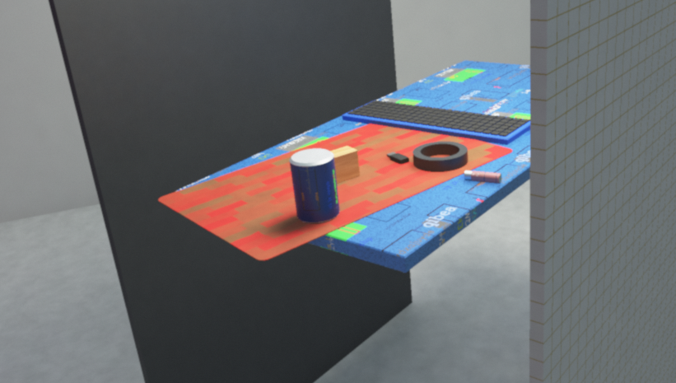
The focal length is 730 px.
### Give an estimate of the distance between the keyboard at (441, 121) and the plug at (398, 158).
1. 0.2 meters
2. 0.1 meters
1

### How far back from the lens is the surface at (494, 141)?
1. 0.4 meters
2. 1.5 meters
3. 0.8 meters
4. 0.2 meters
2

### the depth at the keyboard at (441, 121)?
1. 1.6 meters
2. 3.2 meters
3. 12.2 meters
4. 6.2 meters
1

### Figure out whether the can at (314, 185) or the plug at (398, 158) is nearer the camera.
1. the can
2. the plug
1

### If I'm looking through this camera, how far away is the surface at (138, 202)?
1. 1.7 meters
2. 2.4 meters
1

### How far off is the surface at (313, 197) from whoever took this picture?
1. 6.9 meters
2. 1.2 meters
3. 3.8 meters
4. 2.1 meters
2

### Between the surface at (627, 325) and the surface at (471, 116), which is further from where the shot was taken?
1. the surface at (471, 116)
2. the surface at (627, 325)
1

### how about the surface at (449, 113), is it farther than 3.8 meters from the camera
1. No
2. Yes
1

